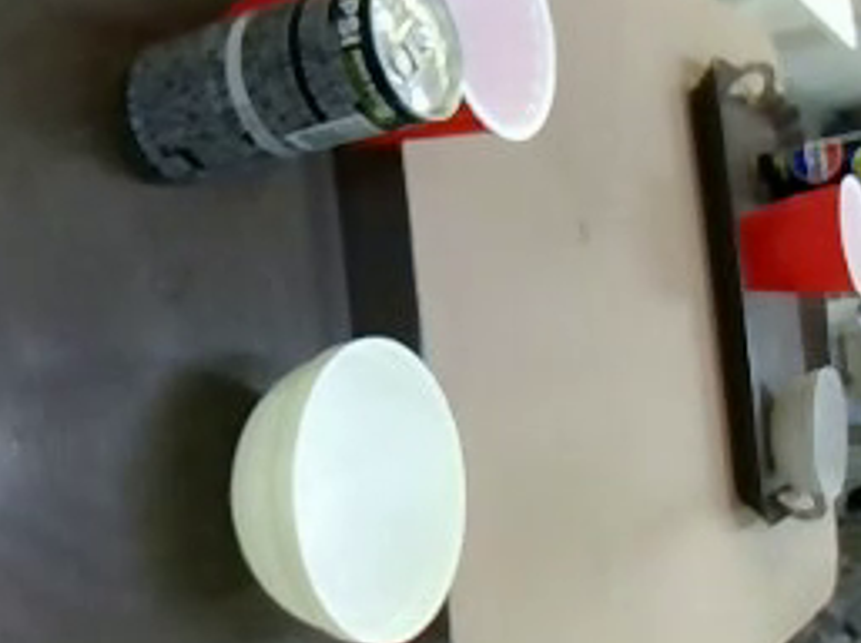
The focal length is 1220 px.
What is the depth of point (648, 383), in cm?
82.7
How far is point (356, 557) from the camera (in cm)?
41.9
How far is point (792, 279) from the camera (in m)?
1.007
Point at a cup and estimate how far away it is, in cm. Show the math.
Location: (809, 242)
Edge pixels: (807, 192), (807, 293)
Apparent size = 293 - 192 = 101 px
Real size ≈ 8.6 cm
Depth = focal length × real size / apparent size = 1220 × 8.6 / 101 = 103.9 cm
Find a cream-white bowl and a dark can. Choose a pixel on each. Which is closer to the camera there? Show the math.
Cream-white bowl: at (346, 467), depth ≈ 42.0 cm
Dark can: at (356, 58), depth ≈ 35.3 cm
Comparison: 35.3 < 42.0
Answer: dark can
